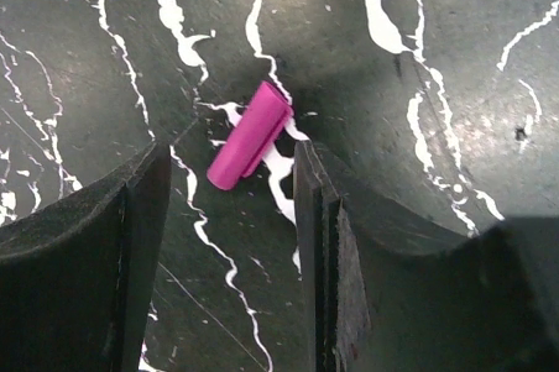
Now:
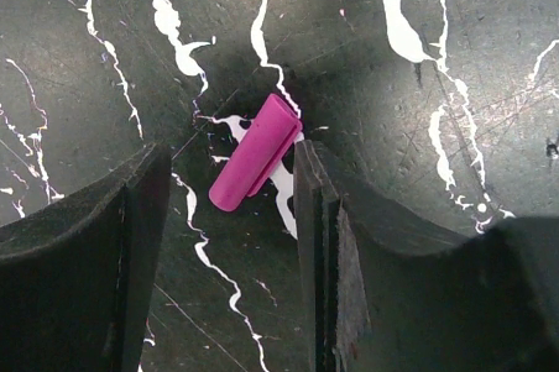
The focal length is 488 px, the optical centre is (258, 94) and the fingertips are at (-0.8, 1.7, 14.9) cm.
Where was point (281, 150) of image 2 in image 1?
[273, 134]
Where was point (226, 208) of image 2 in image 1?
[223, 187]
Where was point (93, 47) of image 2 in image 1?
[104, 40]
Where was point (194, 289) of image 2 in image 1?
[194, 266]
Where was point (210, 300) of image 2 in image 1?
[208, 277]
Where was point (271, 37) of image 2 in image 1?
[265, 31]
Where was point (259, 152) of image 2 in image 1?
[253, 136]
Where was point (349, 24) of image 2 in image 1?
[334, 18]
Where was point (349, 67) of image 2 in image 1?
[334, 57]
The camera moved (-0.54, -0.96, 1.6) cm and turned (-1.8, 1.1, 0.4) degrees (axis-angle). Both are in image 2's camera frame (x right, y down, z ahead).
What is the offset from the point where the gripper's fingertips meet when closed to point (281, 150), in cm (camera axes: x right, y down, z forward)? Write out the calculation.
Same point in image 1: (273, 134)
Lens distortion: small
Corrected for the turn = (273, 134) rotated by (1.8, -1.1, -0.4) degrees = (264, 119)
Parallax in y = 119 - 150 = -31 px
Pixels from centre = 119 - 94 = 25 px
Depth = (focal length * move down - pixels from centre * move ahead) / parallax = (488 * (-0.96) - 25 * 1.6) / (-31) = (-468.48 - 40) / (-31) = -508.48 / (-31) = 16.4 cm
Right of the camera = (x - centre x) * depth / focal length = (281 - 258) * 16.4 / 488 = 0.8 cm
Down from the camera = (y - centre y) * depth / focal length = (150 - 94) * 16.4 / 488 = 1.9 cm
From the fingertips = (right, down, depth) - fingertips = (0.8, 1.9, 16.4) - (-0.8, 1.7, 14.9) = (1.6, 0.2, 1.5) cm
Is that point where the fingertips would close? maybe
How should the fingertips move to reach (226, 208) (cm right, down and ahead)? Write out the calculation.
Same point in image 1: (223, 187)
Lens distortion: small
Corrected for the turn = (223, 187) rotated by (1.8, -1.1, -0.4) degrees = (214, 172)
Parallax in y = 172 - 208 = -36 px
Pixels from centre = 172 - 94 = 78 px
Depth = (focal length * move down - pixels from centre * move ahead) / parallax = (488 * (-0.96) - 78 * 1.6) / (-36) = (-468.48 - 124.8) / (-36) = -593.28 / (-36) = 16.5 cm
Right of the camera = (x - centre x) * depth / focal length = (226 - 258) * 16.5 / 488 = -1.1 cm
Down from the camera = (y - centre y) * depth / focal length = (208 - 94) * 16.5 / 488 = 3.9 cm
From the fingertips = (right, down, depth) - fingertips = (-1.1, 3.9, 16.5) - (-0.8, 1.7, 14.9) = (-0.3, 2.2, 1.6) cm
Is that point where the fingertips would close? no
